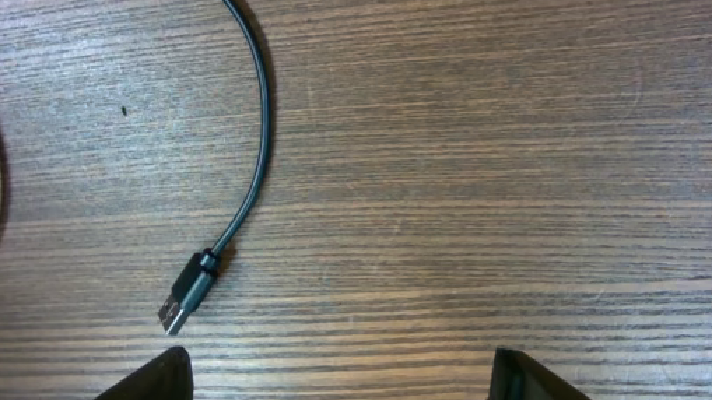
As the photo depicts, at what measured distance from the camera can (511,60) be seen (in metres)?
0.143

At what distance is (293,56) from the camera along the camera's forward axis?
152 mm

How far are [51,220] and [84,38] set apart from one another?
0.073 m

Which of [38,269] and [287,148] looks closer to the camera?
[287,148]

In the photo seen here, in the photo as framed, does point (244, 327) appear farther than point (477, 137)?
Yes

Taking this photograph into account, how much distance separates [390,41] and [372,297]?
0.089 metres

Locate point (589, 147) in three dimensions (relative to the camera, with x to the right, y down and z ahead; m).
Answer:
(0.074, -0.017, 0.144)

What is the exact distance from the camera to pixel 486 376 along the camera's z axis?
165 millimetres

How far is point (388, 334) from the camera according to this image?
0.548 feet

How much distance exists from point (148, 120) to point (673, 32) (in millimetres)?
173

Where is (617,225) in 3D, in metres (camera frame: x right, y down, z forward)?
(0.085, 0.008, 0.148)

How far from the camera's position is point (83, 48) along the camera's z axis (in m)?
0.162

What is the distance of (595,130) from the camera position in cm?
14.3

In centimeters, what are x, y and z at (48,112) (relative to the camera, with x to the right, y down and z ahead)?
(-11.7, -3.3, 16.9)

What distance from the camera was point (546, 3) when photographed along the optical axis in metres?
0.138

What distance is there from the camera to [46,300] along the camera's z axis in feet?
0.610

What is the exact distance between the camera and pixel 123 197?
0.171m

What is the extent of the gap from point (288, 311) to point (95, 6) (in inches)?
5.11

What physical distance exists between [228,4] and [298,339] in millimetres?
122

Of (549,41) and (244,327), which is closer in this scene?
(549,41)

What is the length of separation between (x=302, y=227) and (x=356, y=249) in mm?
21
